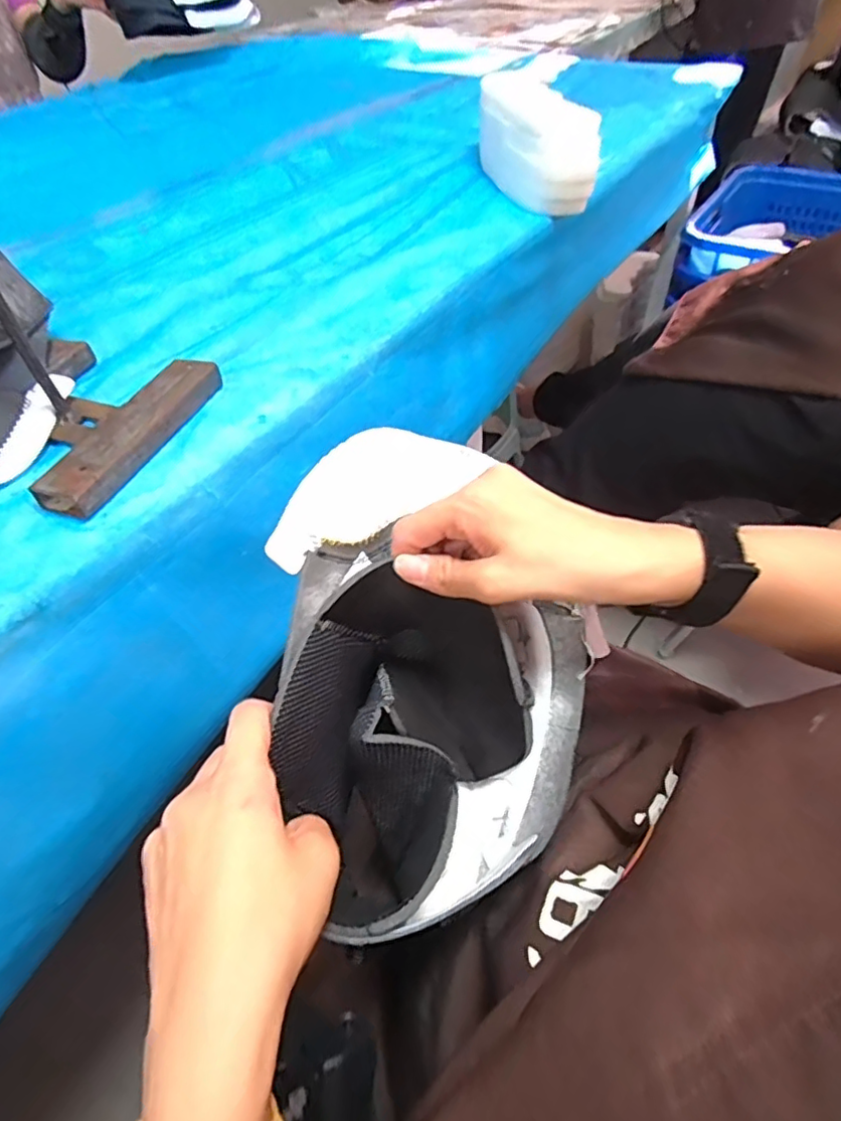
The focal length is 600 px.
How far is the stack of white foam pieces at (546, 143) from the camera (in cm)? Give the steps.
Endpoints: (535, 78), (535, 213)
Actual span ≈ 16.1 cm
Apparent span = 213 - 78 = 135 px
Depth = focal length × actual span / apparent span = 600 × 16.1 / 135 = 71.6 cm
